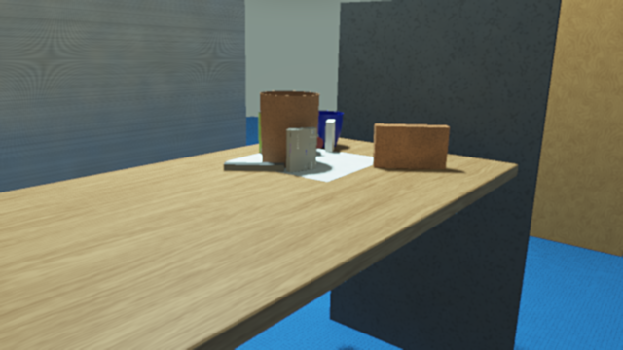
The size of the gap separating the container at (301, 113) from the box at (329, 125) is 9 centimetres.
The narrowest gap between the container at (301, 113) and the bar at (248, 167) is 1 centimetre.
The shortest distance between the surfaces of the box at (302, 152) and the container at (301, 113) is 1 centimetre.
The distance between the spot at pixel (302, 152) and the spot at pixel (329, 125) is 22 centimetres.
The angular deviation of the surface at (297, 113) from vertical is 2 deg.
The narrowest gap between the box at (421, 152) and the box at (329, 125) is 16 centimetres.
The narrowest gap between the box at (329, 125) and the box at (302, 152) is 18 centimetres.
